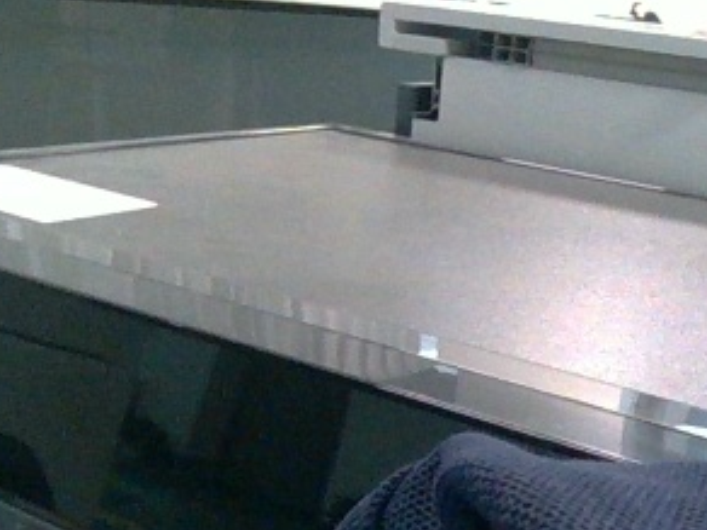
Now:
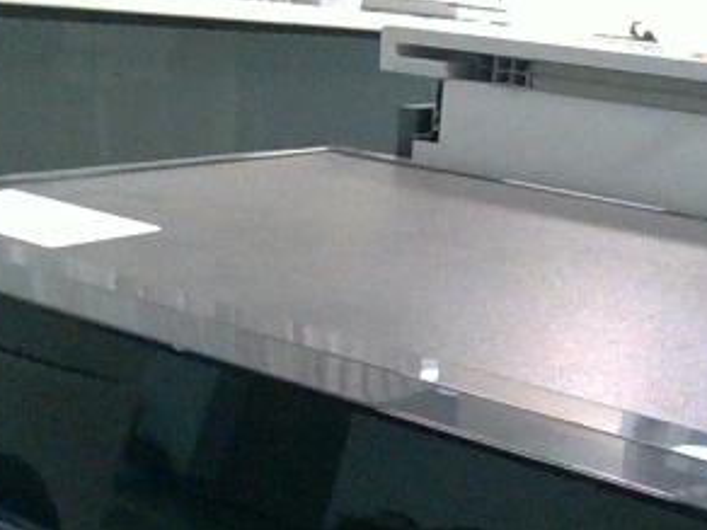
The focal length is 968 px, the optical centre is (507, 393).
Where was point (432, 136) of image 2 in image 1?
[431, 114]
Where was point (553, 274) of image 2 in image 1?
[553, 253]
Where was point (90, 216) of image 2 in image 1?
[87, 192]
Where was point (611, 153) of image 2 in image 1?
[612, 133]
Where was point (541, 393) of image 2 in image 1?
[541, 370]
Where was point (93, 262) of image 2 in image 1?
[89, 238]
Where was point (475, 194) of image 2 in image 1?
[475, 173]
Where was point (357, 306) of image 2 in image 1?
[355, 283]
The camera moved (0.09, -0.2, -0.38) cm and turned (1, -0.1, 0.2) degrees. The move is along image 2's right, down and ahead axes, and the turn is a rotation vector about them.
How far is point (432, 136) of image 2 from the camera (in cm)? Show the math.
Same point in image 1: (431, 114)
Lens distortion: small
With the camera's turn undone = (431, 114) rotated by (-1, 0.1, -0.2) degrees = (432, 133)
Parallax in y = 133 − 136 = -3 px, too small to triangulate
Depth ≈ 93.0 cm
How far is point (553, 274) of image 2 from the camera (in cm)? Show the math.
Same point in image 1: (553, 253)
Lens distortion: small
With the camera's turn undone = (553, 253) rotated by (-1, 0.1, -0.2) degrees = (554, 270)
Parallax in y = 270 − 274 = -4 px, too small to triangulate
Depth ≈ 54.9 cm
